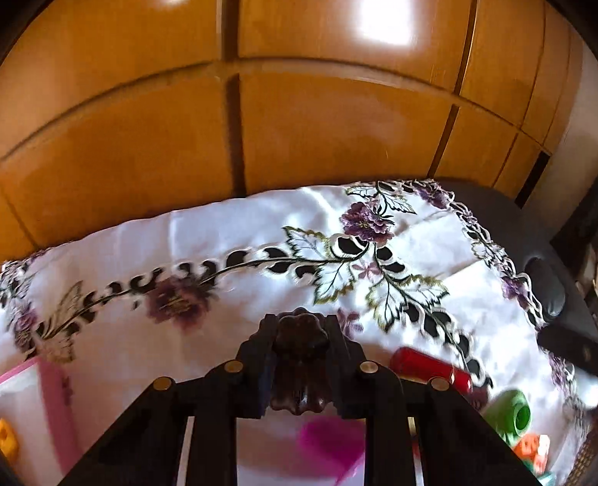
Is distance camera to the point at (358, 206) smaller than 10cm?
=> No.
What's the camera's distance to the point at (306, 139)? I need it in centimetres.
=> 30.2
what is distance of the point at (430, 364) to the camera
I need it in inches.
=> 5.4
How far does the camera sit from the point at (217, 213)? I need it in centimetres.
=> 25.5
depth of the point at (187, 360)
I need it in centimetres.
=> 14.3
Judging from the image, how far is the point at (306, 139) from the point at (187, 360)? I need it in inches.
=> 11.5
